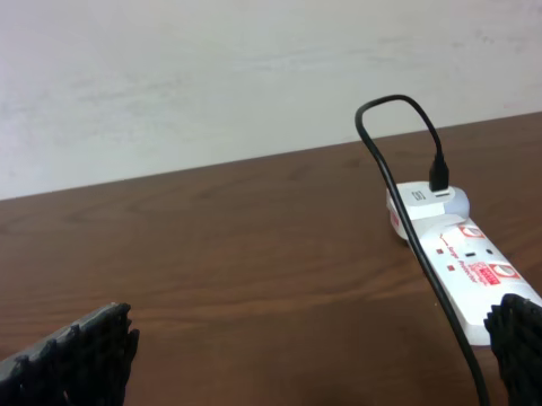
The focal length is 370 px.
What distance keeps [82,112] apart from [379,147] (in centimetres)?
46.9

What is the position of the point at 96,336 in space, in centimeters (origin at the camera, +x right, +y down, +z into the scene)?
(-3.9, 3.0, 8.6)

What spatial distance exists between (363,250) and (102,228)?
356 millimetres

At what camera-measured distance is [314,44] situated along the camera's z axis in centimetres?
54.1

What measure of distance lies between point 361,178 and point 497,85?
0.989 ft

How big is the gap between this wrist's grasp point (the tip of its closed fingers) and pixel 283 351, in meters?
0.209

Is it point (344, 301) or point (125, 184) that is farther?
point (125, 184)

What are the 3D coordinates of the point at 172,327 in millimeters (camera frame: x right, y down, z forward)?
(-87, 110, 333)

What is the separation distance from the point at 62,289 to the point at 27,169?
0.322m

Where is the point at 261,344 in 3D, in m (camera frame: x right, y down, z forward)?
(-0.007, 0.114, 0.297)

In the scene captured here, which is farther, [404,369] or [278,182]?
[278,182]

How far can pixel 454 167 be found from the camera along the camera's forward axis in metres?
0.476

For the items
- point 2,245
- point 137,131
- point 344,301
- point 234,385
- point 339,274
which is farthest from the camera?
point 137,131

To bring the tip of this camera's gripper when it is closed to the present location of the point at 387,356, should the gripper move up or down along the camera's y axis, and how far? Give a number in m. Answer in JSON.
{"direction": "down", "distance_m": 0.079}

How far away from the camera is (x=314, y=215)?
1.446 ft

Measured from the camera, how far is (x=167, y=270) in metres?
0.408

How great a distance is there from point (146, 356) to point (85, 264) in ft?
0.616

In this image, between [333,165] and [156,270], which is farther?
[333,165]

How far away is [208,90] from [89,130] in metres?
0.202

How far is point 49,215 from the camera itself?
22.94 inches

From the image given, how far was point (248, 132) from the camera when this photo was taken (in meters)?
0.609

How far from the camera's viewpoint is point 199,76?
56.4 centimetres

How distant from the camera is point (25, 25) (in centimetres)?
53.1

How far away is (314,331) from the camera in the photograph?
0.297 meters

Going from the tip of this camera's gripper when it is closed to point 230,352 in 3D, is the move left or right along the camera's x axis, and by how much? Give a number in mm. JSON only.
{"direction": "left", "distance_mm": 39}

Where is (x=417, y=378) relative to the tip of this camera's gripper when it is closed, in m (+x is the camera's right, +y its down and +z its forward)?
(0.093, 0.086, 0.148)

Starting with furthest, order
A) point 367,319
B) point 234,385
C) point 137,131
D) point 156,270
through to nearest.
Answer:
1. point 137,131
2. point 156,270
3. point 367,319
4. point 234,385
